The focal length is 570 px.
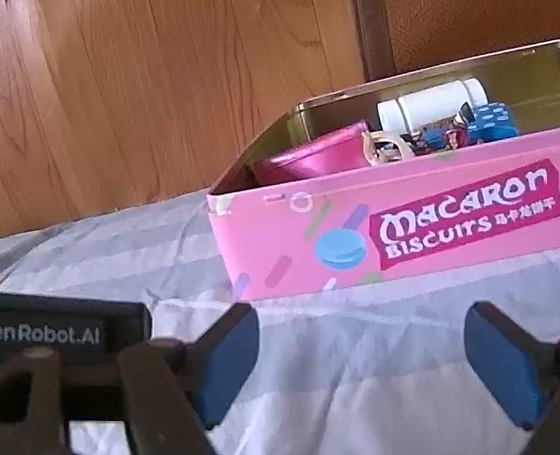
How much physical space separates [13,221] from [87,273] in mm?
299

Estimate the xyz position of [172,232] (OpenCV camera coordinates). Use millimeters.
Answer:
(-102, 6, 542)

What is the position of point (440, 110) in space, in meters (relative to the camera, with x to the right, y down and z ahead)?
(0.152, -0.111, 0.526)

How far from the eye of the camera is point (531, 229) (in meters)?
0.303

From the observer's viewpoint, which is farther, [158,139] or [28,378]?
[158,139]

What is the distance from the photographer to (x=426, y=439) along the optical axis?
0.214 meters

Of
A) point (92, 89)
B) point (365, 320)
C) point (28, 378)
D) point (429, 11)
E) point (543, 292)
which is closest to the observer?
point (28, 378)

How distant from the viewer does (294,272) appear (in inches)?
13.69

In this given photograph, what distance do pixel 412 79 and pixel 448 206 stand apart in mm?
306

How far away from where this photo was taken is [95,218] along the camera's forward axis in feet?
2.274

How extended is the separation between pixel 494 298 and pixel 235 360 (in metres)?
0.207

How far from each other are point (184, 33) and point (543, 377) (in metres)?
0.604

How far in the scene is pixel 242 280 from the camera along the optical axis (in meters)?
0.361

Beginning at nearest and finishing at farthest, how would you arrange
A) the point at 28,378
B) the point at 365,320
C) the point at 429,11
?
the point at 28,378, the point at 365,320, the point at 429,11

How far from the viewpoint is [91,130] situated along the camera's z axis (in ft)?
2.192

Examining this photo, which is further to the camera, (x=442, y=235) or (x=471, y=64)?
(x=471, y=64)

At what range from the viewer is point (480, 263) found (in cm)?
31.8

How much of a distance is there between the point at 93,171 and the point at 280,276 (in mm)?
424

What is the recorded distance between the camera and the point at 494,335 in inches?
4.31

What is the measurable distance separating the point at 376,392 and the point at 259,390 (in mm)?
59

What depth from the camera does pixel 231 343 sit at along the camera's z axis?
114 millimetres

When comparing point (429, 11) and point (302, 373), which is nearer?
point (302, 373)

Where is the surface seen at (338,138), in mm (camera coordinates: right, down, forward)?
(43, -65, 421)
